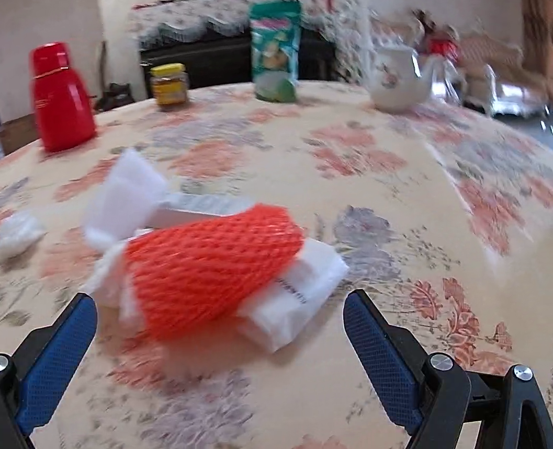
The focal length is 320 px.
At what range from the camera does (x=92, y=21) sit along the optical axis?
2.759m

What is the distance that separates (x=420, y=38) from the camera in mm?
2814

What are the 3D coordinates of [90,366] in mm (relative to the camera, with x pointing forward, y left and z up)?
(182, 125, -102)

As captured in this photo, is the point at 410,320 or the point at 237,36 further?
the point at 237,36

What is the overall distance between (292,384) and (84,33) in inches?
163.08

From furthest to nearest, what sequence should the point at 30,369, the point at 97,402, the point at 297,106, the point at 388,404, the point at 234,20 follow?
1. the point at 234,20
2. the point at 297,106
3. the point at 97,402
4. the point at 388,404
5. the point at 30,369

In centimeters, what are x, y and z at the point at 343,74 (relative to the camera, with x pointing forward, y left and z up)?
(240.2, -58.5, 120.5)

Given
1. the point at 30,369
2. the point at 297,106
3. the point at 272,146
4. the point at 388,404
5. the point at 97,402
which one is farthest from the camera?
the point at 297,106

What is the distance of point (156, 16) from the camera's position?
1.863 m

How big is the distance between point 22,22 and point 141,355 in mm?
4373

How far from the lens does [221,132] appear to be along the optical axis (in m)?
0.559

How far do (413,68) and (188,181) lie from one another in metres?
0.510

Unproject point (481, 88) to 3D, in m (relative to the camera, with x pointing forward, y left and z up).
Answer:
(2.826, -2.357, 1.436)

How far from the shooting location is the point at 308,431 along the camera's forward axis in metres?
0.155

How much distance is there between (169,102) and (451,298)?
0.713m

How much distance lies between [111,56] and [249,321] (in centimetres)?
274.0

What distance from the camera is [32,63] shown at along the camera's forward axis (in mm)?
465

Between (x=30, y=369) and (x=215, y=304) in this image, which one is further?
(x=215, y=304)

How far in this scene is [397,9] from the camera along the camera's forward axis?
2809 mm

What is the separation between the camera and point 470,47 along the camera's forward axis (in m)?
3.112

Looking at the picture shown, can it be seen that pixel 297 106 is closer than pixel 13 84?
Yes

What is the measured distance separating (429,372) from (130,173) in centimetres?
27.0

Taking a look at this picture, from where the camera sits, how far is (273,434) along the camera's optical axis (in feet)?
0.507
